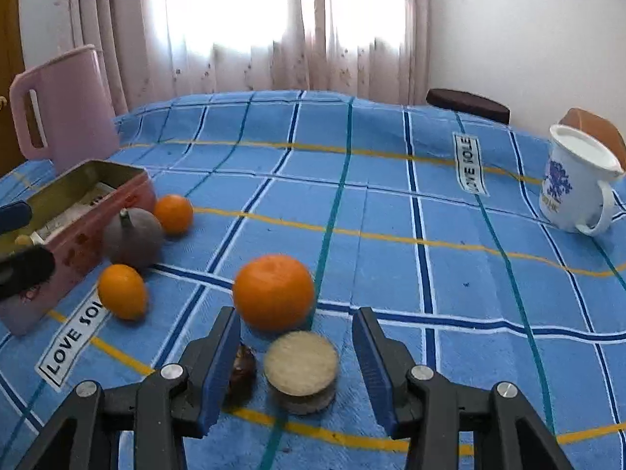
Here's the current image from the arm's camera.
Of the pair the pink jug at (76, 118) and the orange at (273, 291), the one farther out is the pink jug.
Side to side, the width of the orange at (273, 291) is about five centimetres.
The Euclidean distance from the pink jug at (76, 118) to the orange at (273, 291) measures forty-eight centimetres.
